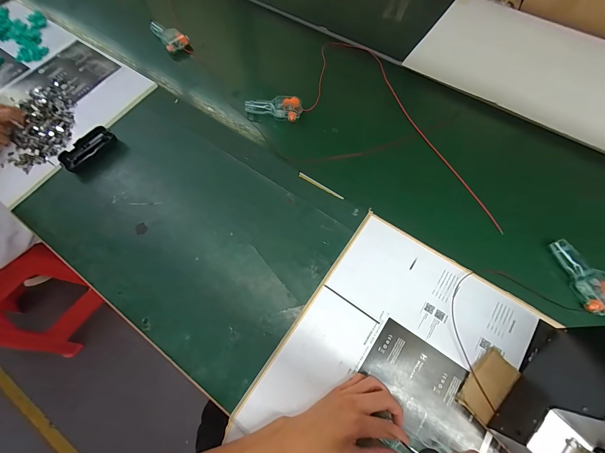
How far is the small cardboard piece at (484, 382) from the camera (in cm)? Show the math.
Opposite edges: (504, 358), (469, 411)
Physical span ~ 9.3 cm
Span in pixels = sqrt((504 - 469)**2 + (411 - 358)**2) = 64 px
Focal length ~ 270 px
Distance = focal length * physical span / span in pixels = 270 * 9.3 / 64 = 39.2 cm
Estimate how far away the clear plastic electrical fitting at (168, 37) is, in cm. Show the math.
Opposite edges: (149, 25), (192, 51)
Physical span ~ 13.1 cm
Span in pixels = sqrt((192 - 149)**2 + (51 - 25)**2) = 50 px
Distance = focal length * physical span / span in pixels = 270 * 13.1 / 50 = 70.7 cm
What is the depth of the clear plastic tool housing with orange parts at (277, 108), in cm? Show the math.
Opposite edges: (244, 107), (302, 109)
Physical span ~ 13.2 cm
Span in pixels = sqrt((302 - 244)**2 + (109 - 107)**2) = 58 px
Distance = focal length * physical span / span in pixels = 270 * 13.2 / 58 = 61.4 cm
